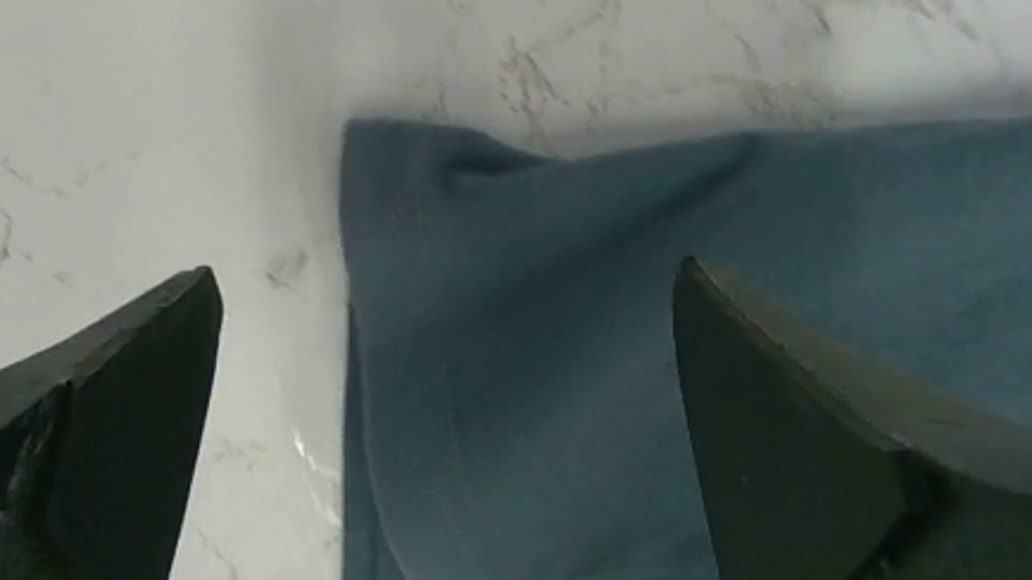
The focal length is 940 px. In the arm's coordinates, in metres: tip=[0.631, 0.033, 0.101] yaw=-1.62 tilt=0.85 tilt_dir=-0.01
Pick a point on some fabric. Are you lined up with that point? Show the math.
Fabric: at (529, 576)
Going straight down, the gripper lands at: (461, 243)
Gap right in the image ≈ 0.016 m
Gap up in the image ≈ -0.086 m
Image right, in the arm's axes = (cos(yaw), sin(yaw)) = (cos(-1.62), sin(-1.62)) = (-0.049, -0.999)
Image up, in the arm's axes = (-sin(yaw), cos(yaw)) = (0.999, -0.049)
Move = gap right × image right + gap up × image up = 0.016 × (-0.049, -0.999) + (-0.086) × (0.999, -0.049) = (-0.087, -0.012) m
Target = tip + move = (0.631, 0.033) + (-0.087, -0.012) = (0.544, 0.021) m
Length of the move = √((-0.087)² + (-0.012)²) = 0.088 m
Lined up (within 0.02 m)? 0.088 ≥ 0.02, so no
